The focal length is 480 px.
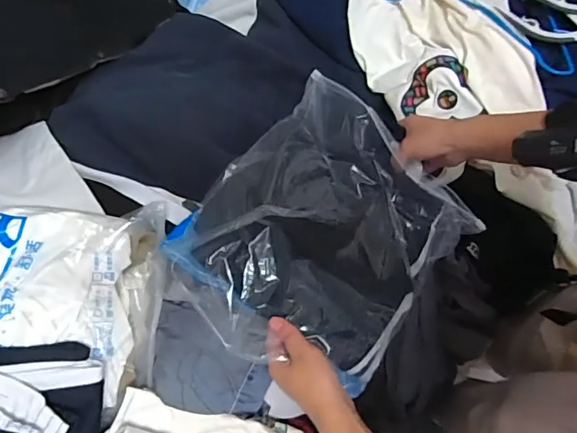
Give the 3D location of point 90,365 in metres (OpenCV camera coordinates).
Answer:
(-0.224, 0.169, 0.544)

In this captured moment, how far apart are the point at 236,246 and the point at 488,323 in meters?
0.389

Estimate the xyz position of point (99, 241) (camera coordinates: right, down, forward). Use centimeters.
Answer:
(-22.1, 3.0, 56.3)

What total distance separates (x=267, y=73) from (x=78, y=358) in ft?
1.494

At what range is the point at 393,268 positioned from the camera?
608 mm

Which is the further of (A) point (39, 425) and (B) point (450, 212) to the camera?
(B) point (450, 212)

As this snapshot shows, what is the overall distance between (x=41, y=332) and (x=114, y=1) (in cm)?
46.0

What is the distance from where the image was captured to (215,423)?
1.839ft

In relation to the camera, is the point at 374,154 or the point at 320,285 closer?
the point at 320,285

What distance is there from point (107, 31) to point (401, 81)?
428 millimetres

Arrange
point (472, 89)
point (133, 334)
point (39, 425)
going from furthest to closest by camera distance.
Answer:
point (472, 89) > point (133, 334) > point (39, 425)

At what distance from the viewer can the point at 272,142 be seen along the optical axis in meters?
0.617

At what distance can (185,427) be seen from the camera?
1.825 ft

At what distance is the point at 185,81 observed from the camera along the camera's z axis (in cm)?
68.2

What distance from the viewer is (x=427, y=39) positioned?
2.377 ft

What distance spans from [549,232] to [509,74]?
22.8 cm

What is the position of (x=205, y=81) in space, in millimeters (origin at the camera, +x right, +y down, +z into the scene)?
(-120, -193, 689)

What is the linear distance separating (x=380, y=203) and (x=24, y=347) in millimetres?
455

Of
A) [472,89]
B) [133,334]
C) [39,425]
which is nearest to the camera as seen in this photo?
[39,425]

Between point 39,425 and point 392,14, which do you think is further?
point 392,14

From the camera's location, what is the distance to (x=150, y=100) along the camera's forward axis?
0.660 meters

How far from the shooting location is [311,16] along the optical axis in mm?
736

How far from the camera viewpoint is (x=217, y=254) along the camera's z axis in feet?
1.725
